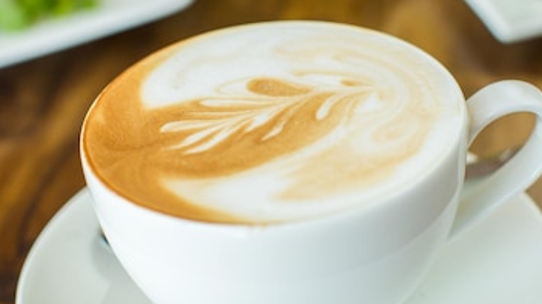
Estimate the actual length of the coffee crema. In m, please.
0.103 meters
